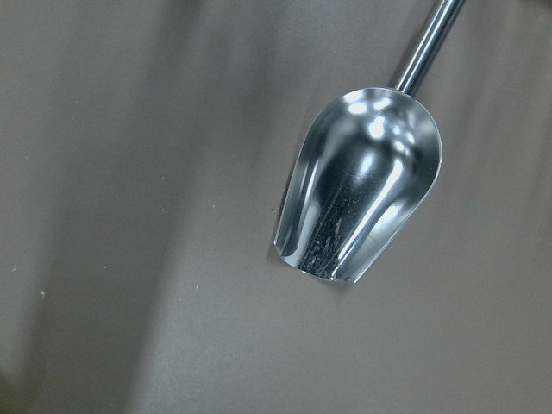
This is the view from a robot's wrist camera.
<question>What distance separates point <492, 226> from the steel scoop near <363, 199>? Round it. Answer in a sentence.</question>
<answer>They're about 5 inches apart.</answer>
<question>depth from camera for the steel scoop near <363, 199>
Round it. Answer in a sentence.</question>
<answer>It's roughly 11 inches from the lens.</answer>
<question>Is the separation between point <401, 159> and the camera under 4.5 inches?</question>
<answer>no</answer>
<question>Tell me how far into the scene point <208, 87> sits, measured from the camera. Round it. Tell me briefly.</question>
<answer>Depth: 12 inches.</answer>
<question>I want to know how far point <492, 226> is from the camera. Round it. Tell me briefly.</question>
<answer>Depth: 13 inches.</answer>
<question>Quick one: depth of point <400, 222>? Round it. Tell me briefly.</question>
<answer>11 inches or so.</answer>
